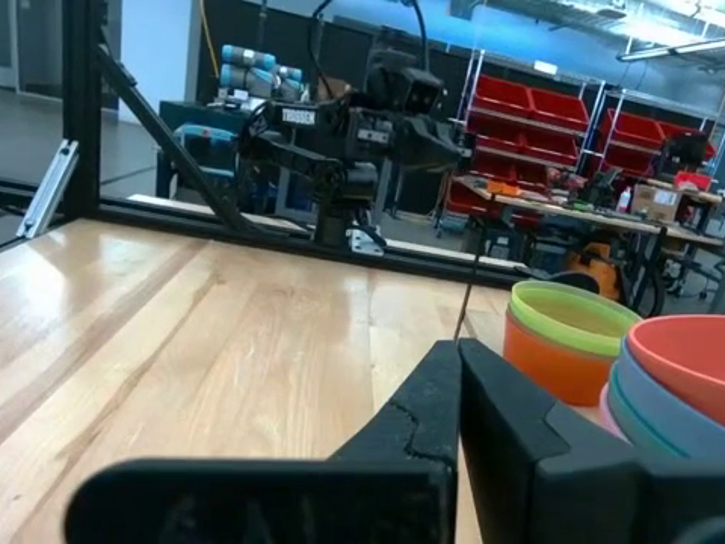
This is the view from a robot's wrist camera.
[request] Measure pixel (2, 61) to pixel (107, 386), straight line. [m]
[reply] About 5.66 metres
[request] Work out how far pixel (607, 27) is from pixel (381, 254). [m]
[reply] About 5.04 metres
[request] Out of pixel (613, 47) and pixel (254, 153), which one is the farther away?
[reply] Pixel (613, 47)
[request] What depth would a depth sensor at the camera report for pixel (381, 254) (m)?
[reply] About 0.76 metres
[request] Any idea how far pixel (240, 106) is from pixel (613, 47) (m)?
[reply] About 3.95 metres
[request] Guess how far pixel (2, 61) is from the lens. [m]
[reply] About 4.71 metres
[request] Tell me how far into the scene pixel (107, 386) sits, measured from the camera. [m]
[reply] About 0.39 metres
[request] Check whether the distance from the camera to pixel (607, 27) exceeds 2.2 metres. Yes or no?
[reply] Yes
